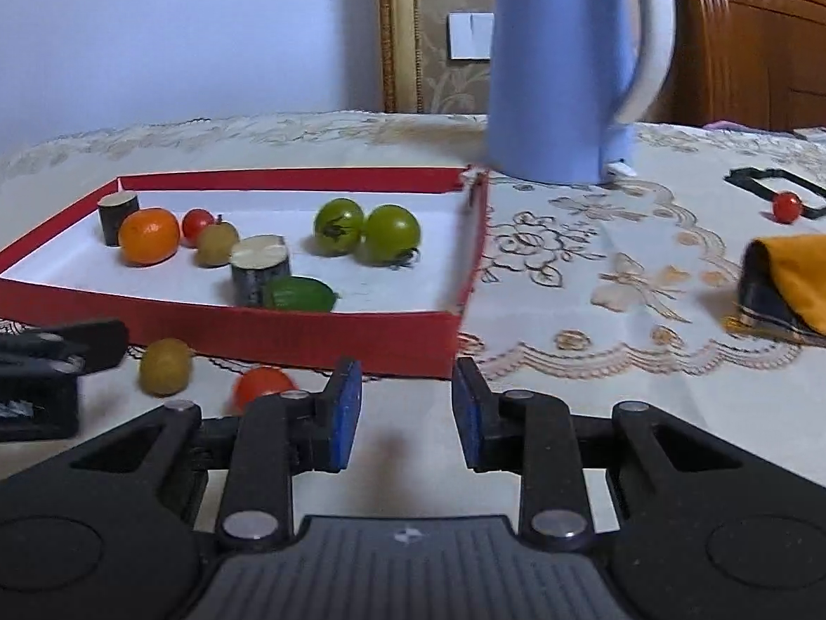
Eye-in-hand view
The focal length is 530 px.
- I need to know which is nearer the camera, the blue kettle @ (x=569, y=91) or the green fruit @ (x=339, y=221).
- Looks like the green fruit.
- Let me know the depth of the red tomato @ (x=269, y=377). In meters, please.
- Its depth is about 0.21 meters.
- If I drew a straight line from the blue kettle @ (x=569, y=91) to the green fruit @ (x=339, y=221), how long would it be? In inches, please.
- Around 9 inches.
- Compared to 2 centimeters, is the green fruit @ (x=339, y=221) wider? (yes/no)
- Yes
